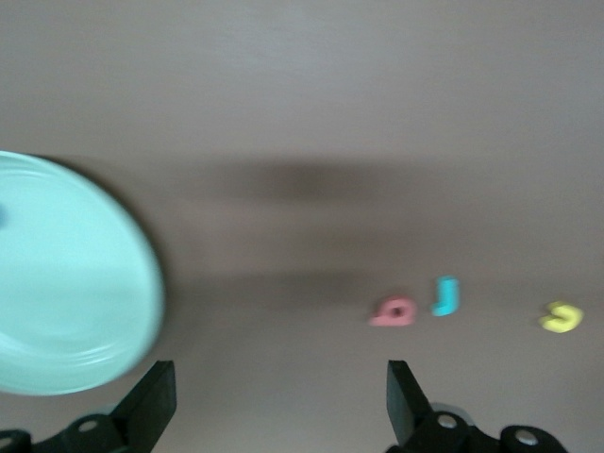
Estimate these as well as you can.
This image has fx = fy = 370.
### Which of these is closer to the viewer: the spot at (x=104, y=355) or the spot at (x=526, y=14)?
The nearer one is the spot at (x=526, y=14).

### Depth comparison between the spot at (x=450, y=359) and the spot at (x=187, y=205): which is farther?
I think the spot at (x=450, y=359).

### Estimate the camera's range to the spot at (x=208, y=261).
Its depth is about 291 millimeters.

### What is the true 3D distance from the spot at (x=208, y=261) to the spot at (x=496, y=286)?
238 millimeters or so.

### camera to the spot at (x=588, y=261) distance pls
I'd estimate 297 millimeters.

### does the camera sit more than 100 millimeters from the spot at (x=496, y=286)
Write 1 for yes and 0 for no.
1

### If I drew a straight line from the spot at (x=588, y=261) to the spot at (x=450, y=359), how long would it be?
My estimate is 139 millimeters.

